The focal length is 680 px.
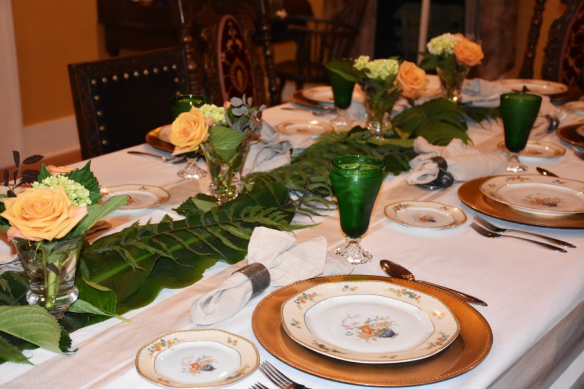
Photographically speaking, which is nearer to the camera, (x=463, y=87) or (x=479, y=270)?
(x=479, y=270)

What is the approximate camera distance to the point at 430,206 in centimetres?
130

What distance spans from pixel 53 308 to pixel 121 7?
391 centimetres

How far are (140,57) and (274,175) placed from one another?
865 millimetres

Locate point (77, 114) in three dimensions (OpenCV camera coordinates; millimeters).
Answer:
(-576, -215, 1822)

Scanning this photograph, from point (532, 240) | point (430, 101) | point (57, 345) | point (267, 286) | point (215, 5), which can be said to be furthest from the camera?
point (215, 5)

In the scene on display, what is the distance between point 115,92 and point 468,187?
102 cm

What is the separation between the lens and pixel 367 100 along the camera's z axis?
1.73m

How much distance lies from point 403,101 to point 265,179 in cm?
94

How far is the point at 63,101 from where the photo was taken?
4348 millimetres

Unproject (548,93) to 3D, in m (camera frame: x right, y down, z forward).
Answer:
(0.84, -0.33, 2.22)

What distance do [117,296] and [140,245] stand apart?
113mm

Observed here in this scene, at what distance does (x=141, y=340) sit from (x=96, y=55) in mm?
4026

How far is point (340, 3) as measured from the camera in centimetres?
506

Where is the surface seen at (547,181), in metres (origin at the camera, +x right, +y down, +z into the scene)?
(0.53, -0.03, 1.40)

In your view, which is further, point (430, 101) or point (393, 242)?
point (430, 101)

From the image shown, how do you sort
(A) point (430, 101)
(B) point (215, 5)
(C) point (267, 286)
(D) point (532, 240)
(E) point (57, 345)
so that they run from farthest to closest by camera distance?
1. (B) point (215, 5)
2. (A) point (430, 101)
3. (D) point (532, 240)
4. (C) point (267, 286)
5. (E) point (57, 345)

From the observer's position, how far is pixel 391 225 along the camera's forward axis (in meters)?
1.24

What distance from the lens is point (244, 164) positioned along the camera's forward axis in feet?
4.87

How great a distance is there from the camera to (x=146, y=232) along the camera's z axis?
1105 millimetres

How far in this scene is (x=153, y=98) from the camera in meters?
2.02

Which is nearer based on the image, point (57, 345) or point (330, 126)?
point (57, 345)

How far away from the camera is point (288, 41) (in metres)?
5.20
